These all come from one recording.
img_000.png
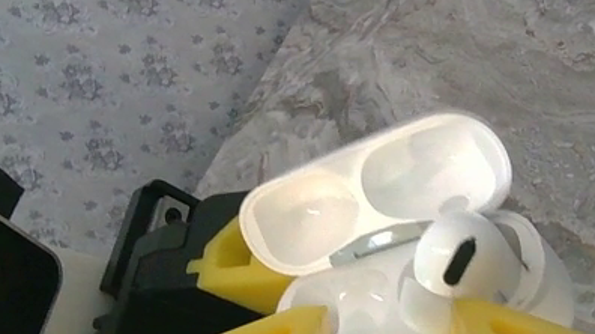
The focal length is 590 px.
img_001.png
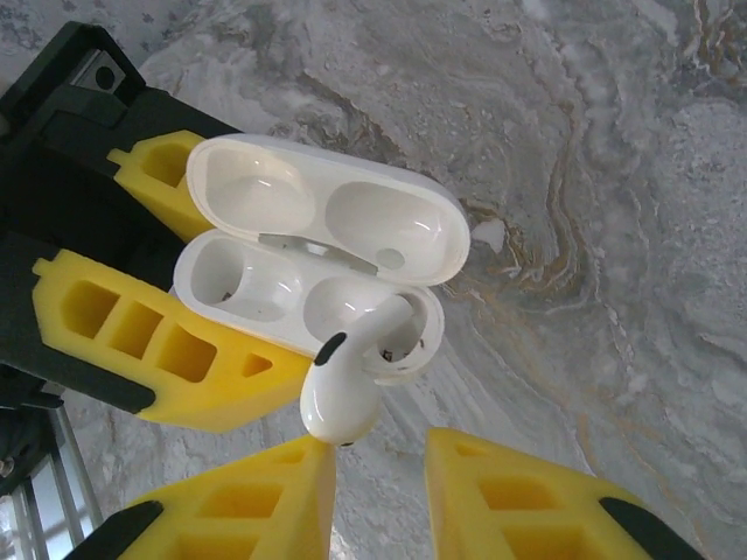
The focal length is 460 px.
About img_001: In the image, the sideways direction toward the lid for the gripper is left.
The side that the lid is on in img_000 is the right.
